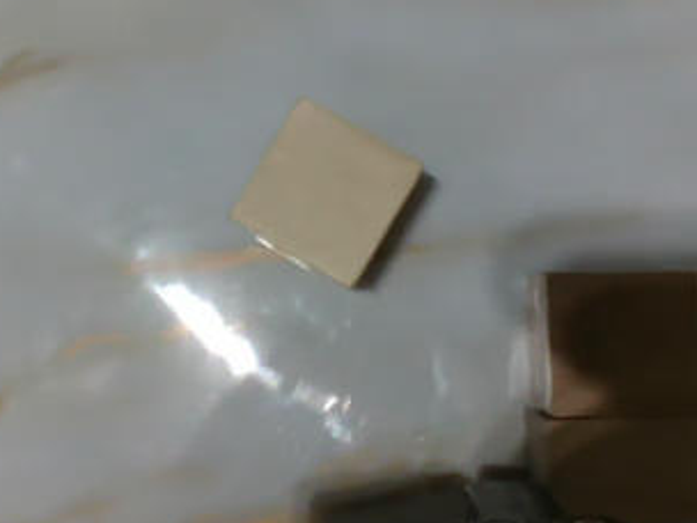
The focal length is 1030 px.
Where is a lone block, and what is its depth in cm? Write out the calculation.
Pixel: (329, 193)
Edge pixels: (290, 256), (364, 129)
Size in pixels = √((364 − 290)² + (256 − 129)²) = 147 px
Actual size ≈ 3.0 cm
Distance from the camera = focal length × actual size / size in pixels = 1030 × 3.0 / 147 = 21.0 cm
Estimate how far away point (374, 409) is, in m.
0.237
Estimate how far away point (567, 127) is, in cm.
23.8
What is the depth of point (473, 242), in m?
0.238
